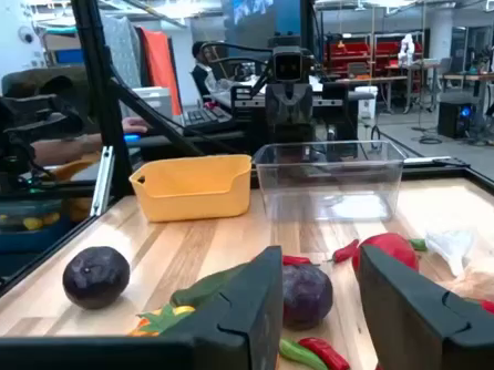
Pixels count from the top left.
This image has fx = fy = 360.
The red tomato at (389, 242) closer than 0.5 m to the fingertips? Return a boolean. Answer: true
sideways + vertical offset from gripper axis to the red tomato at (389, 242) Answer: 0.093 m to the right and 0.111 m down
